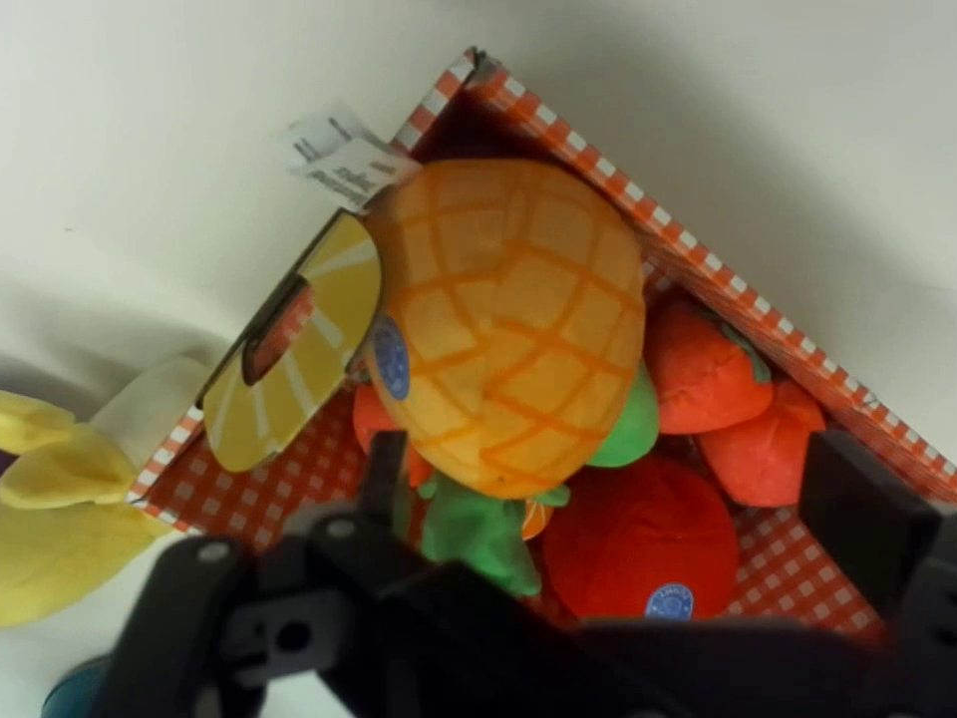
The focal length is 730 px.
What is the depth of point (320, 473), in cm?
29.2
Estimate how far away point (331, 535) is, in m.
0.113
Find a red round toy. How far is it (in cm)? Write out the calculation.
Location: (642, 537)
Edges: (542, 535), (736, 538)
Apparent span = sqrt((736 - 542)**2 + (538 - 535)**2) = 194 px
True span ~ 7.9 cm
Depth = focal length * true span / apparent span = 730 * 7.9 / 194 = 29.7 cm
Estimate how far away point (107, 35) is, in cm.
26.1
